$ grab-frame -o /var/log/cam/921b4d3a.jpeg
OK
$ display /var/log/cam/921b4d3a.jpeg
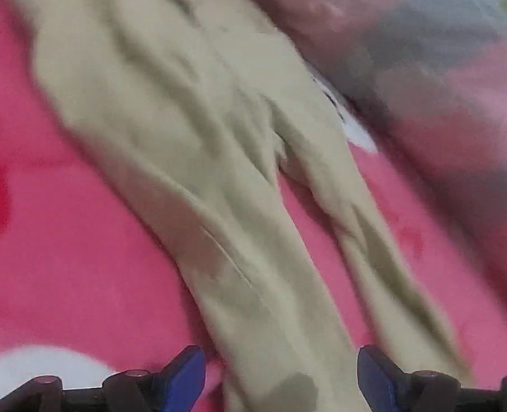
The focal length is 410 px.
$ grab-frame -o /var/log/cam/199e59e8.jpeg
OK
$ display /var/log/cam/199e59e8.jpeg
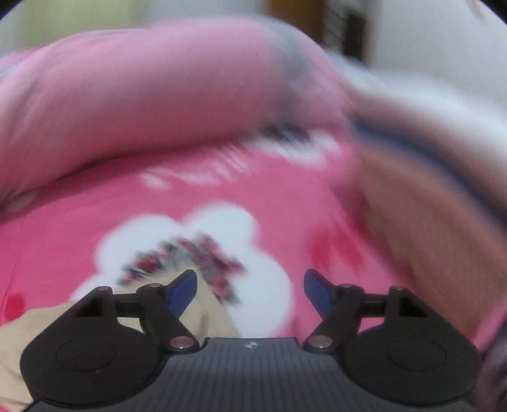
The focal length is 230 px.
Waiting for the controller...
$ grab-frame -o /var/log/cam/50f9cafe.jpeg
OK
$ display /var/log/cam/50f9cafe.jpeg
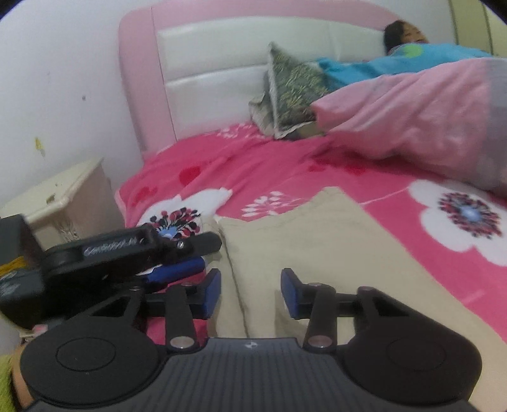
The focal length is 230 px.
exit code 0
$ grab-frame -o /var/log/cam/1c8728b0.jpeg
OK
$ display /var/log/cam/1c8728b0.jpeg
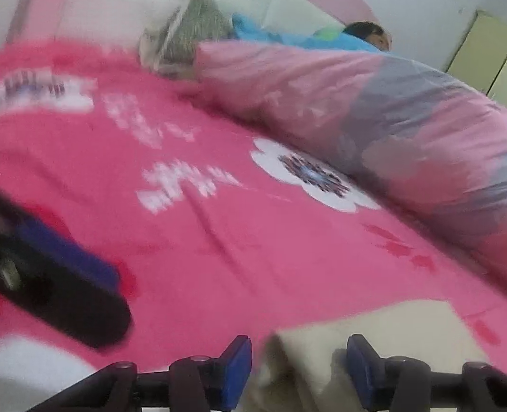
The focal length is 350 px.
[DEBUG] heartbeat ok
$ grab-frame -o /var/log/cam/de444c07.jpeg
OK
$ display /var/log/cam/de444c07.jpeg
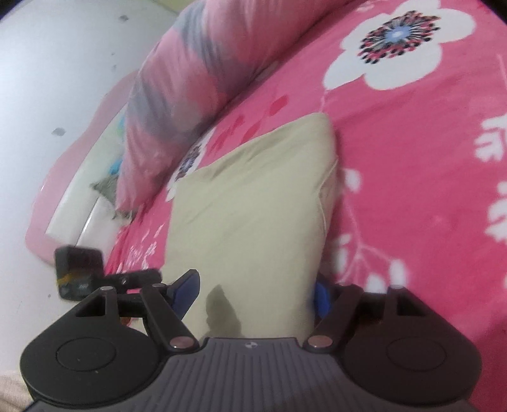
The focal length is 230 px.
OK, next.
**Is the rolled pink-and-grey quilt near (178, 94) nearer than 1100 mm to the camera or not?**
Yes.

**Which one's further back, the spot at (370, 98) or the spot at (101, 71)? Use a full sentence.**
Comparing the spot at (370, 98) with the spot at (101, 71), the object at greater depth is the spot at (101, 71).

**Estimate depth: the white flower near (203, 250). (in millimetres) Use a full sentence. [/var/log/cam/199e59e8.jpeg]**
The z-distance from the camera to the white flower near (203, 250) is 257 mm.

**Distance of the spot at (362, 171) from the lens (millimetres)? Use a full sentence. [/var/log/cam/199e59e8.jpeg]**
Looking through the camera, the spot at (362, 171) is about 298 mm away.

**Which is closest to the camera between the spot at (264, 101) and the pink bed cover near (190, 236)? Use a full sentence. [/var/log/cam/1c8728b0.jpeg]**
Of the pink bed cover near (190, 236) and the spot at (264, 101), the one nearer the lens is the pink bed cover near (190, 236).

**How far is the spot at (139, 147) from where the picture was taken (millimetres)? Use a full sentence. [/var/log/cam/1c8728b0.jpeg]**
The image puts the spot at (139, 147) at a depth of 407 mm.

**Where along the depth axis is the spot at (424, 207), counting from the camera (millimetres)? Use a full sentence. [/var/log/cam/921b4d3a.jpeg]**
The camera is separated from the spot at (424, 207) by 579 mm.

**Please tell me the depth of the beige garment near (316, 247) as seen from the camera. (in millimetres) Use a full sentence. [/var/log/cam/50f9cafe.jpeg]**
The depth of the beige garment near (316, 247) is 203 mm.

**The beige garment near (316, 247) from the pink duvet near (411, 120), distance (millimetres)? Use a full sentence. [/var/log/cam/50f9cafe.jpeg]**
The distance from the beige garment near (316, 247) to the pink duvet near (411, 120) is 309 mm.

